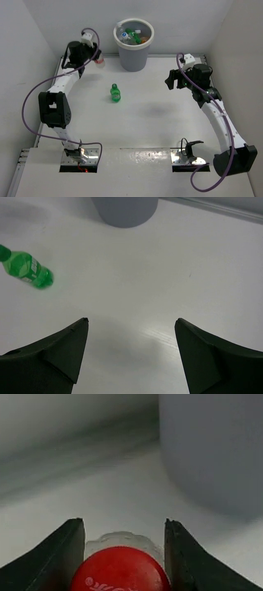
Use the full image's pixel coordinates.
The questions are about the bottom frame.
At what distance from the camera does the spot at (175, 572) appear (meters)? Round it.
~0.10 meters.
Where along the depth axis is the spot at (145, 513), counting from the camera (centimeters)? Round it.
~43 centimeters.
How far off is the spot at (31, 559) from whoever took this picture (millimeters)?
~103 millimeters.
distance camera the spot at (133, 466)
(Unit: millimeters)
~462 millimeters.
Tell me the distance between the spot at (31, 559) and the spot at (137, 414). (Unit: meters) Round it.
~0.42 meters.
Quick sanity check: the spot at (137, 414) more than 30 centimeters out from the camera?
Yes.
